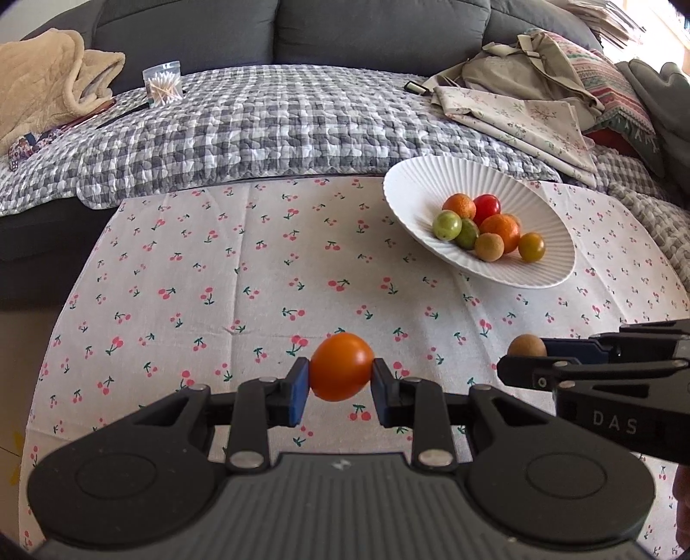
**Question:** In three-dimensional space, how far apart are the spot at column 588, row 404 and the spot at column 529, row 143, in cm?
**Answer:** Just about 48.8 cm.

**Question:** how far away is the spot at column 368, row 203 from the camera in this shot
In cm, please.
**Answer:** 34.8 cm.

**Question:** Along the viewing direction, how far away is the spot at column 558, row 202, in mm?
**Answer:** It's roughly 381 mm from the lens.

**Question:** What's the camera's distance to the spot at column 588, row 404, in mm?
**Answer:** It's roughly 86 mm from the lens.

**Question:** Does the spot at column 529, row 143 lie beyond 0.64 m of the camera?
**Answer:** no

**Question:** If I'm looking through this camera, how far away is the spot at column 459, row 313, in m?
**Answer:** About 0.258 m from the camera.

